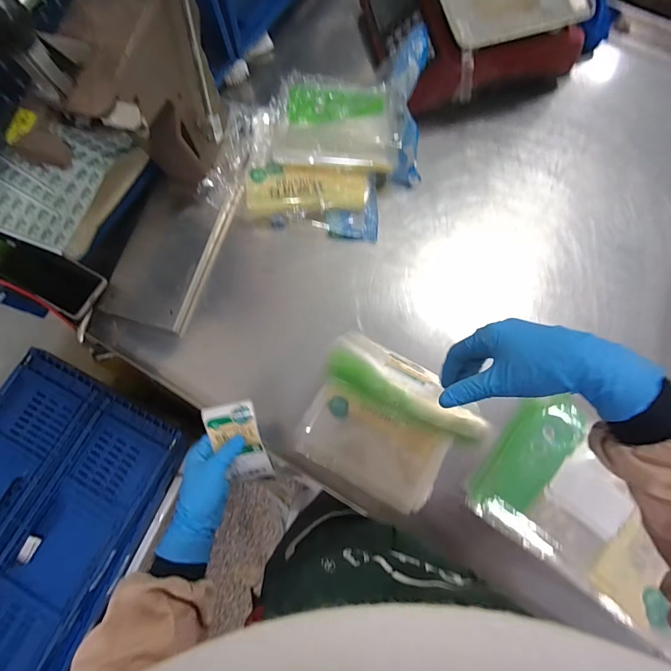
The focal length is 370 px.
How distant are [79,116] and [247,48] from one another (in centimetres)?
46.7

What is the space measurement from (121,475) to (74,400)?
0.624ft

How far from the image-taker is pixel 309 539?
0.503 metres

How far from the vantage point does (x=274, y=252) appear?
68.7 centimetres

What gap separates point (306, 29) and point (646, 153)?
0.776m

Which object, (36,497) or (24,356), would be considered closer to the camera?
(36,497)

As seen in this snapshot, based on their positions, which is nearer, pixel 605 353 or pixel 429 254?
pixel 605 353

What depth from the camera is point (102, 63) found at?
406 millimetres

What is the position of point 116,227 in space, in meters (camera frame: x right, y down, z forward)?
(-0.371, -0.183, 0.634)

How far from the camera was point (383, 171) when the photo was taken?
681 mm

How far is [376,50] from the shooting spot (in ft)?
2.369

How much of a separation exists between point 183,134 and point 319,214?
0.240m

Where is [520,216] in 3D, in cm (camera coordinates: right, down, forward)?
(33.7, -21.7, 68.5)

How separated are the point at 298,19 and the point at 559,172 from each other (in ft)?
2.204

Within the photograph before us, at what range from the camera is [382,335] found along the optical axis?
62.7cm

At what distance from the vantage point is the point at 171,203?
676 mm

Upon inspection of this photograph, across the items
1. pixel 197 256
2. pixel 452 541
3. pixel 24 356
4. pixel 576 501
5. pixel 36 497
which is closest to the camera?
pixel 576 501

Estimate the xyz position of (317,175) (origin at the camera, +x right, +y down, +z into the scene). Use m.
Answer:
(-0.032, -0.288, 0.674)

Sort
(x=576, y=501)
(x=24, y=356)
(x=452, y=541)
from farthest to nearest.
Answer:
(x=24, y=356)
(x=452, y=541)
(x=576, y=501)

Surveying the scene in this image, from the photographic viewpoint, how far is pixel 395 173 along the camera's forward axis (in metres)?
0.688

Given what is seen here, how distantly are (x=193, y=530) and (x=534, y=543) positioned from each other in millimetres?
447

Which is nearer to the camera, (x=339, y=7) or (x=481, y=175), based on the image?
(x=481, y=175)

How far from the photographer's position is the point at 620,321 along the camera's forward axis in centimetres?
62.7
